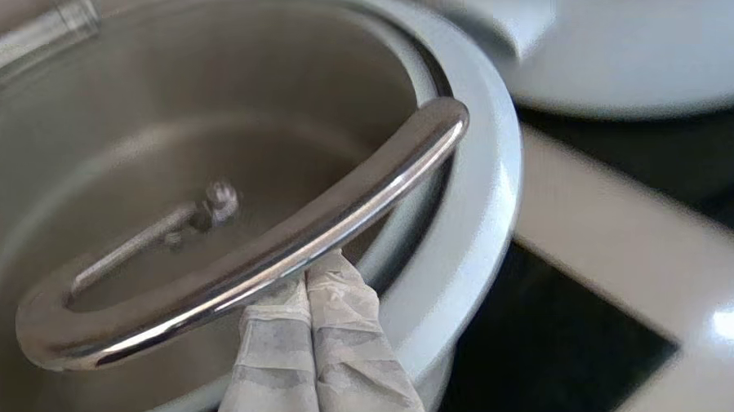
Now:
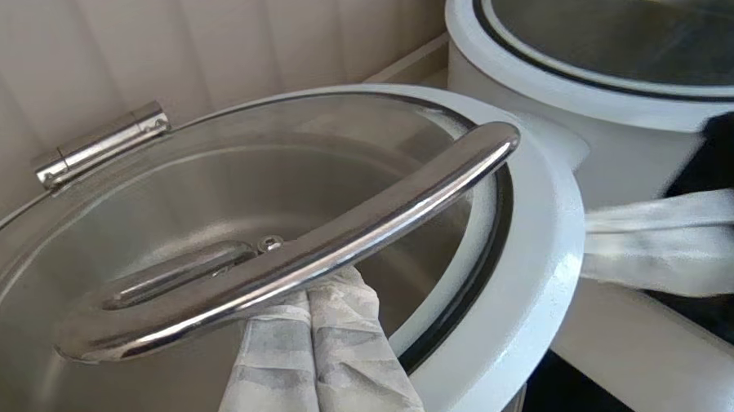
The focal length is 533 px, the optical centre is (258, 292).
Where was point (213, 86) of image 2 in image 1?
out of view
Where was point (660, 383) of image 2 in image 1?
[625, 268]
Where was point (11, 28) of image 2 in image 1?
out of view
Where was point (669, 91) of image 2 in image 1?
out of view
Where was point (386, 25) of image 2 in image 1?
out of view
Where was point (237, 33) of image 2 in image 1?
out of view
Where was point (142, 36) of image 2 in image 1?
out of view
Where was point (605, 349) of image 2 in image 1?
[569, 237]
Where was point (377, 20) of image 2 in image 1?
out of view
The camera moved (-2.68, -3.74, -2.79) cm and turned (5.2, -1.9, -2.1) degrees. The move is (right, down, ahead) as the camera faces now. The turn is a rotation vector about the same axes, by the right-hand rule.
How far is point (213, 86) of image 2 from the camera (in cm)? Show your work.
Same point in image 1: out of view, so can't triangulate
Estimated depth ≈ 49.2 cm
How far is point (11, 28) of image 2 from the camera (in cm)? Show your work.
Same point in image 1: out of view, so can't triangulate
Estimated depth ≈ 38.6 cm
